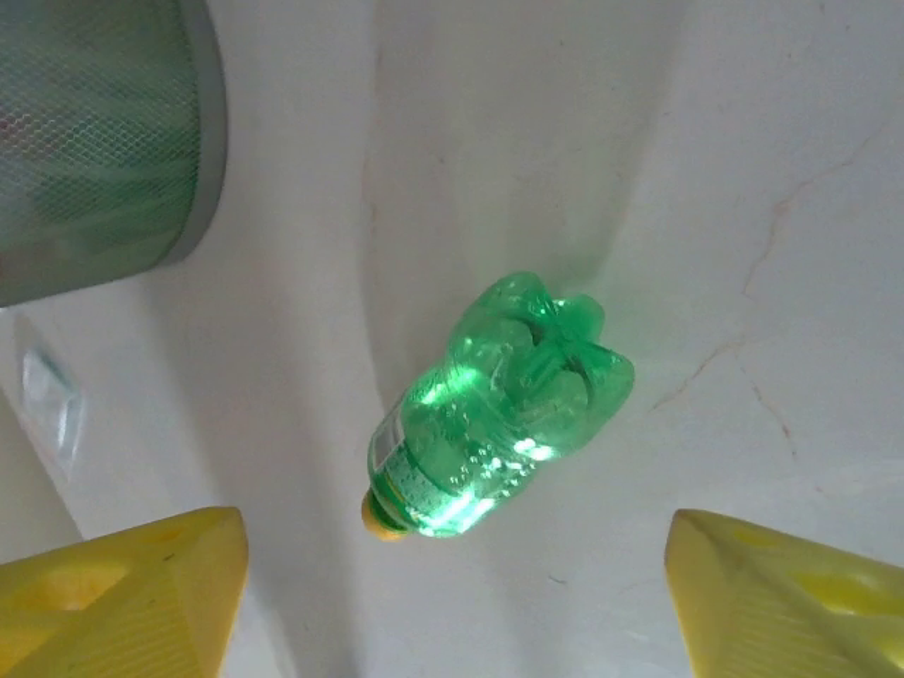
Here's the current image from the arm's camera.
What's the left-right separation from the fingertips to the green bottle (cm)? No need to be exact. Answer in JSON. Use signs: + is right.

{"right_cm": 2}

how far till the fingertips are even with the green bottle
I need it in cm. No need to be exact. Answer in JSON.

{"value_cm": 8}

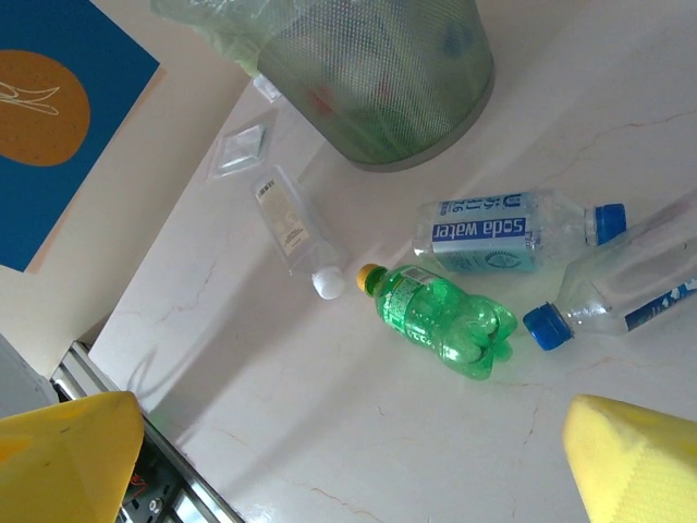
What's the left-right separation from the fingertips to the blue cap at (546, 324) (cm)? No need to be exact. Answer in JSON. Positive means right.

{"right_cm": 14}

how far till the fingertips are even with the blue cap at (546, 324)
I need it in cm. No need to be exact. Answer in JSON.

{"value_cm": 18}

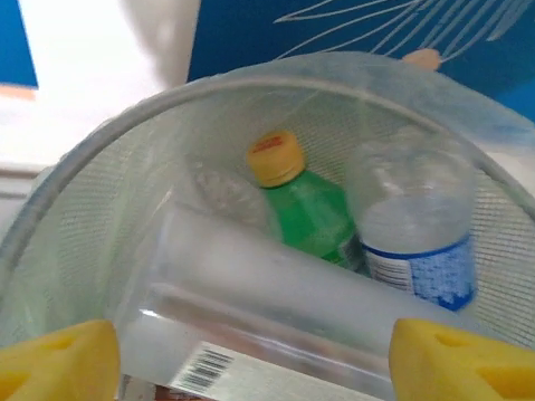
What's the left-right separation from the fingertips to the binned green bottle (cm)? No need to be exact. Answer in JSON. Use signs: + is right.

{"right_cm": 3}

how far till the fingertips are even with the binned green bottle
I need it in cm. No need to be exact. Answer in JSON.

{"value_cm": 15}

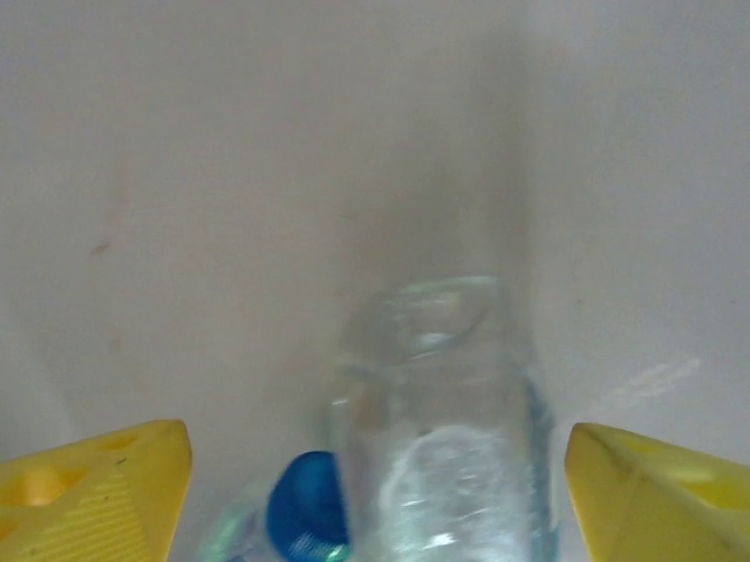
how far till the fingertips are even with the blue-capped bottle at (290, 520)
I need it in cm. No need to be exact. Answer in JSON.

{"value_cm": 2}

